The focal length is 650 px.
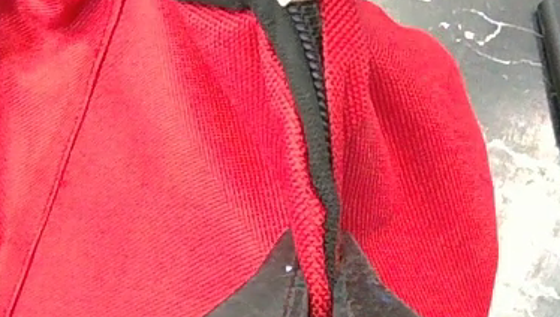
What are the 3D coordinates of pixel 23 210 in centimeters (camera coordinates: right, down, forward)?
(-9.8, 2.0, 25.7)

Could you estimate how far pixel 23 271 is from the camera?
0.828 feet

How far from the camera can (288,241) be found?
0.423 ft

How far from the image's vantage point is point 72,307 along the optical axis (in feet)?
0.795

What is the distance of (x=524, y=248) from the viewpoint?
306mm

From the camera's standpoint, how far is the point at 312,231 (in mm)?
111

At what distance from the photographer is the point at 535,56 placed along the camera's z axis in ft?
1.059

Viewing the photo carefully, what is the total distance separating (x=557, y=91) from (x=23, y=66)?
0.243 metres

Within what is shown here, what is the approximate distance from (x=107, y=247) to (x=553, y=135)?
8.56 inches

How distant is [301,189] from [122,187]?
0.143 meters

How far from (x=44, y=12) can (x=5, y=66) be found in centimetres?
2.6

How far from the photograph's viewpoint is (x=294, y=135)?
0.372 ft

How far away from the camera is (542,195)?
31.0 centimetres

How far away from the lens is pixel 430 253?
6.62 inches

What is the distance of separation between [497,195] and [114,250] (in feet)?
0.600

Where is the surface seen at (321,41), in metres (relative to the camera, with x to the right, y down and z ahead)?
(0.007, -0.021, 0.114)

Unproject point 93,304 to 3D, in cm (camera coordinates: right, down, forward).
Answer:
(-6.7, 5.3, 23.9)
